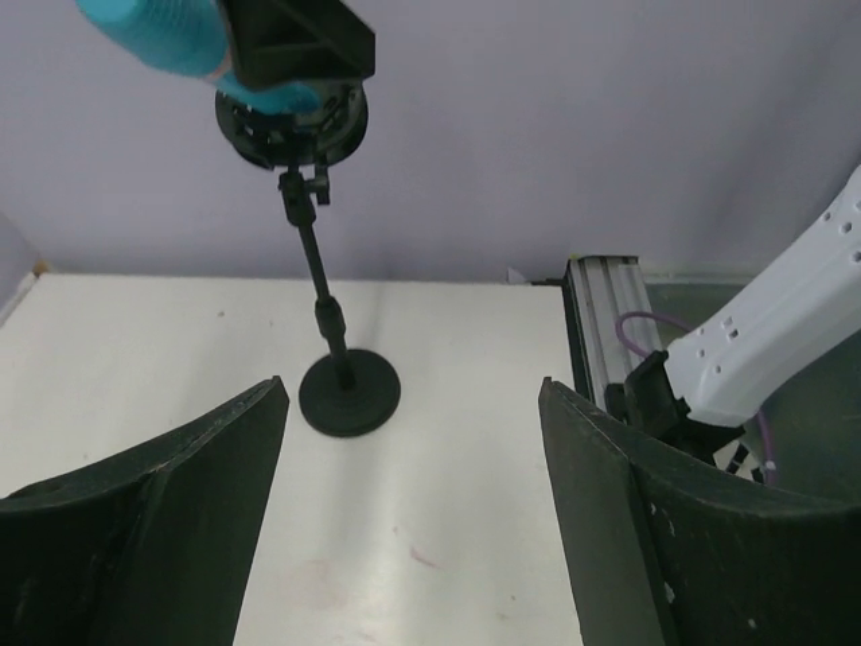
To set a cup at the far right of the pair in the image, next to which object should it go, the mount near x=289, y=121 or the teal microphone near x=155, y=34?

the mount

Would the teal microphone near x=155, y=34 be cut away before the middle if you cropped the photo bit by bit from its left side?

yes

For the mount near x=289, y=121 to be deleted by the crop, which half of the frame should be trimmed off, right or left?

left

